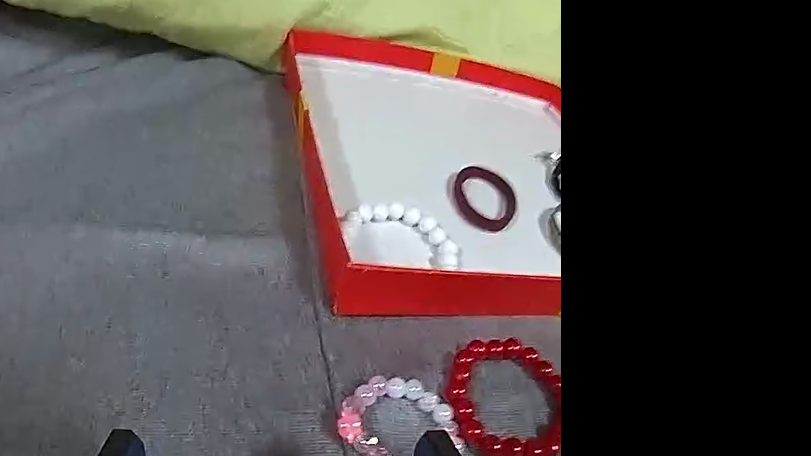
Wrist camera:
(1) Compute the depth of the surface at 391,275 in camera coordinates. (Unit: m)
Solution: 0.209 meters.
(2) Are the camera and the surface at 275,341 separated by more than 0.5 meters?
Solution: No.
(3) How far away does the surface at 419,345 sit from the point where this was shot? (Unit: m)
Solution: 0.215 meters.
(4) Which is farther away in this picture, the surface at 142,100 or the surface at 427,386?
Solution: The surface at 142,100.
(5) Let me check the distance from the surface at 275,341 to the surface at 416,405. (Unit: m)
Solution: 0.062 meters.
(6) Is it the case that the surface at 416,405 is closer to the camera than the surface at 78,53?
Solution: Yes.
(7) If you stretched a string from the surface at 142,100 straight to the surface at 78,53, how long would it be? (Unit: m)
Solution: 0.105 meters.
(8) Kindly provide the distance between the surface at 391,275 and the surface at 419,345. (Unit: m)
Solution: 0.035 meters.
